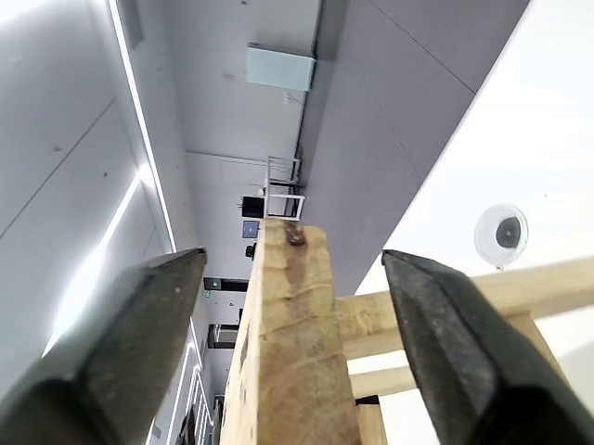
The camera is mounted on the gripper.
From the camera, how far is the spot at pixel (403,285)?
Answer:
It's roughly 8.6 cm from the lens.
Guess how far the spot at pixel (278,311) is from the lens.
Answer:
Close to 8.8 cm.
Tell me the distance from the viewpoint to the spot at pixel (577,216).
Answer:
The spot at pixel (577,216) sits about 20.6 cm away.
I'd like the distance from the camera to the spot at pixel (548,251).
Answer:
22.5 cm, roughly.
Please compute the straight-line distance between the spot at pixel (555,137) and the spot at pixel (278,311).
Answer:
Roughly 27.6 cm.
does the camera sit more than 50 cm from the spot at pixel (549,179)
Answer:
no
